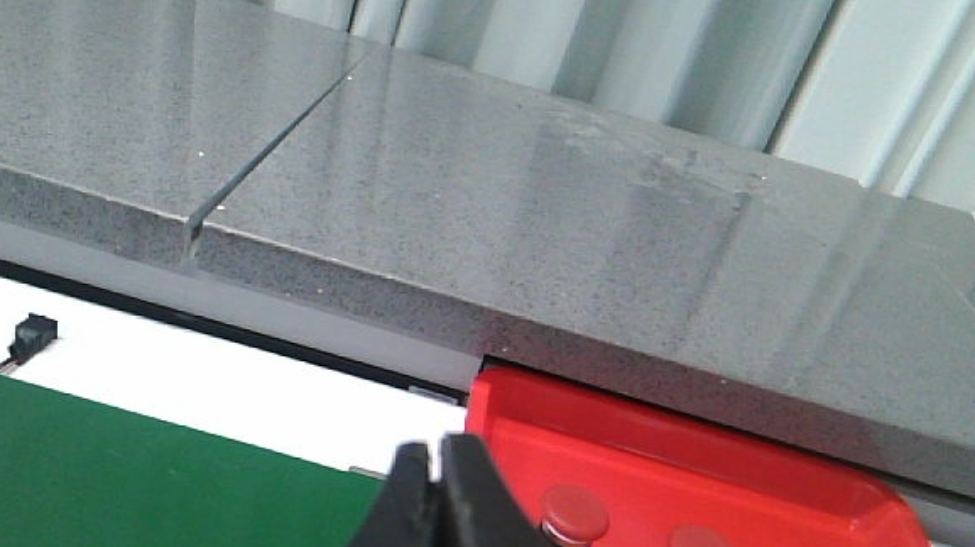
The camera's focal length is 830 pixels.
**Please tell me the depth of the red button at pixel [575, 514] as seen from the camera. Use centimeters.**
43.5 centimeters.

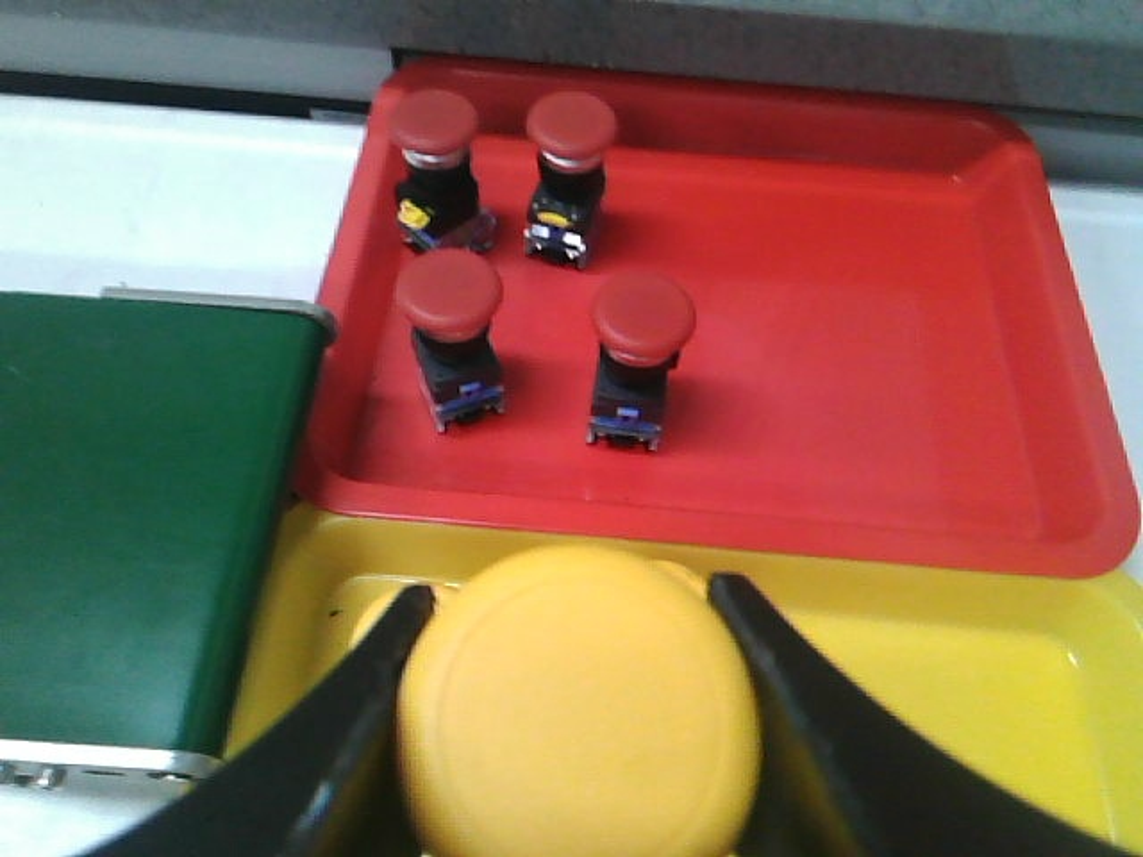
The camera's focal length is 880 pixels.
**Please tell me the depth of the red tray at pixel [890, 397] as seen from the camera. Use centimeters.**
39.0 centimeters.

